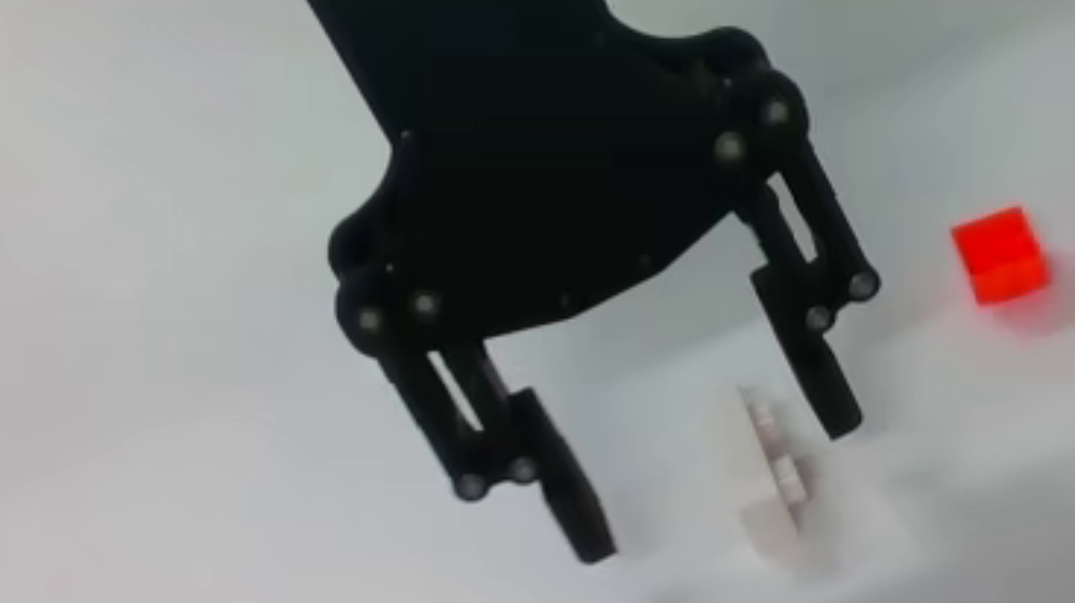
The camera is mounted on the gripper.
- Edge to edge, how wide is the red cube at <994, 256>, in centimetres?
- 1.5cm
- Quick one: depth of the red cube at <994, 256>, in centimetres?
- 36.8cm
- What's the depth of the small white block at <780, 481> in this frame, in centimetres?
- 35.3cm
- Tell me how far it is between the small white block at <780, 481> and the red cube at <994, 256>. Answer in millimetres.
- 65mm
